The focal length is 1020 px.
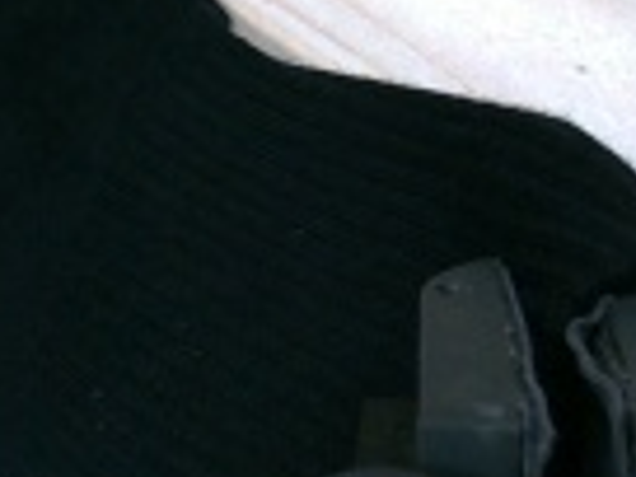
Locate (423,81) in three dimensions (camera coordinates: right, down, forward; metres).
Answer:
(0.018, -0.026, 0.168)

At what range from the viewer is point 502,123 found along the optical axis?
0.12m

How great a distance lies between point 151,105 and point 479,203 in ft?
0.23

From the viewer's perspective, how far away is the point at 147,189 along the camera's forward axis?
16.8cm

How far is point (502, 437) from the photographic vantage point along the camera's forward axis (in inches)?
3.05

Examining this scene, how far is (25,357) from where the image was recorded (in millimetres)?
164

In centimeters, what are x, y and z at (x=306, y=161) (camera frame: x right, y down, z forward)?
(-0.1, -1.1, 15.3)

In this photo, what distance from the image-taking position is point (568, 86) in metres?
0.16

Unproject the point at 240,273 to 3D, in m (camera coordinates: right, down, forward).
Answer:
(-0.011, 0.005, 0.150)

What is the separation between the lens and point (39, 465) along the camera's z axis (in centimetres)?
15.5

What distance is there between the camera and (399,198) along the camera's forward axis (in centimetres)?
13.6

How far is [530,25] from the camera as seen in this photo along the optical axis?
16.6 cm

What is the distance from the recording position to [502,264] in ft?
0.37

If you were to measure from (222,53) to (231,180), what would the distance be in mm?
25
